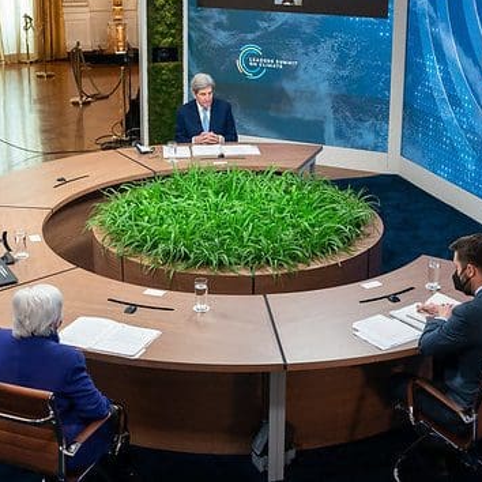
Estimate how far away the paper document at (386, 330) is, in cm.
442.6
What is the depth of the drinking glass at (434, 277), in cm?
498.6
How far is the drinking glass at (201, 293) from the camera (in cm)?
465.6
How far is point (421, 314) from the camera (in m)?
4.621
